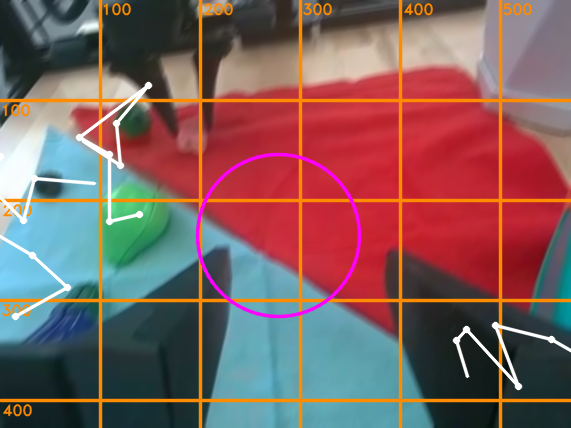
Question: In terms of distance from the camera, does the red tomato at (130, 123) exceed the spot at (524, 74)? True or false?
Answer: true

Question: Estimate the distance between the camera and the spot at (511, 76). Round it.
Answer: about 33 cm

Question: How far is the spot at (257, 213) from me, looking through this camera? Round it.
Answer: about 31 cm

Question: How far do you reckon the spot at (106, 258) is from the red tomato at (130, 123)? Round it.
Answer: about 16 cm

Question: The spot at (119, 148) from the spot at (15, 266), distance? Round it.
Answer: about 15 cm

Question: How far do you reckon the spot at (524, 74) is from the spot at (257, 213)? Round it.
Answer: about 25 cm

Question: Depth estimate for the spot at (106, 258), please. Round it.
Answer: about 28 cm

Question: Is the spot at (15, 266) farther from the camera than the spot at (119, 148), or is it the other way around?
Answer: the spot at (119, 148)

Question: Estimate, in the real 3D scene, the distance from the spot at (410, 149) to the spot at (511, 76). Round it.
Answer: about 10 cm

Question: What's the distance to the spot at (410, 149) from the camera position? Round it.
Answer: about 34 cm

